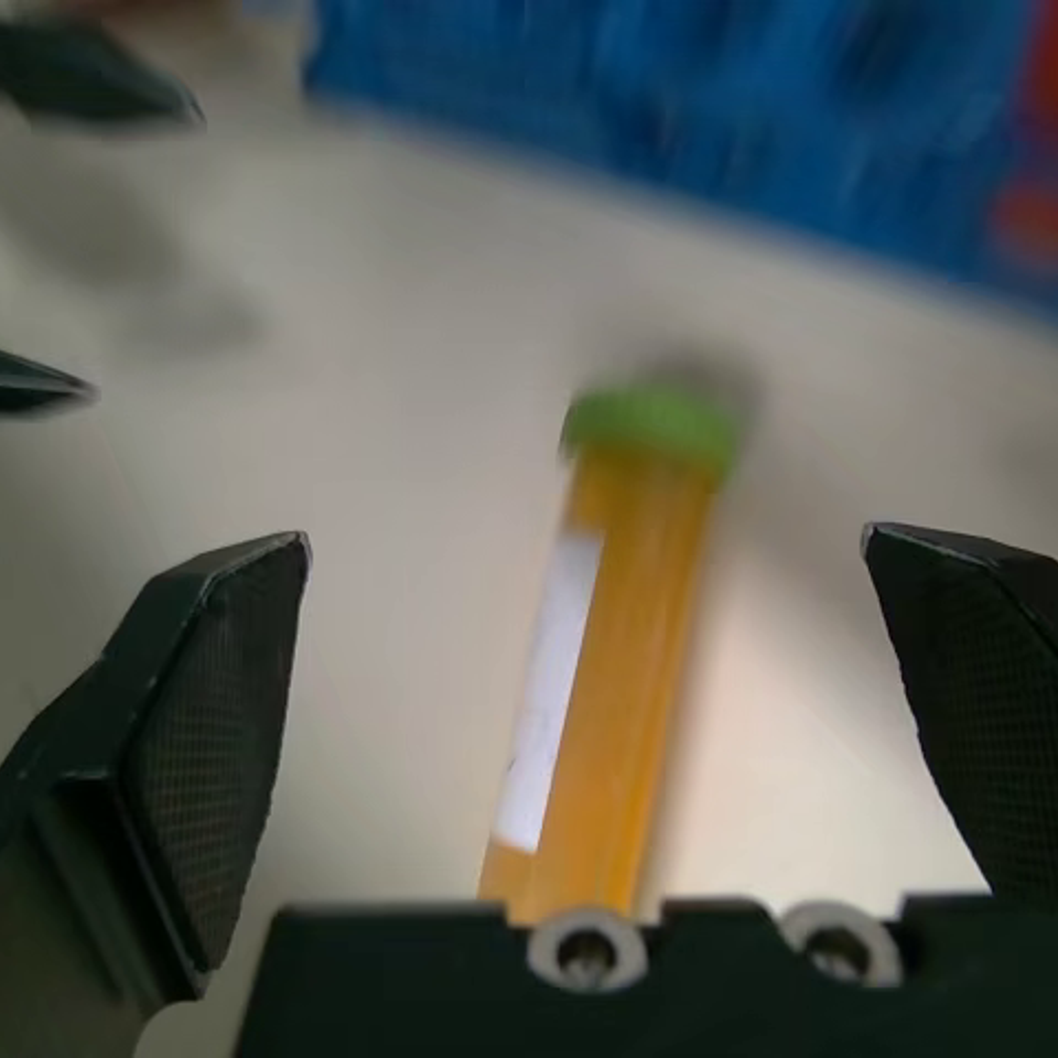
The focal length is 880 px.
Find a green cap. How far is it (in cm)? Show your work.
Pixel: (668, 419)
Edge pixels: (571, 409), (738, 437)
Apparent size = sqrt((738 - 571)^2 + (437 - 409)^2) = 169 px
Physical size: about 3.3 cm
Distance from the camera = focal length * physical size / apparent size = 880 * 3.3 / 169 = 17.2 cm
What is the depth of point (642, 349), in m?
0.191
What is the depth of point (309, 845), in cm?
18.9
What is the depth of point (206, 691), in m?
0.074
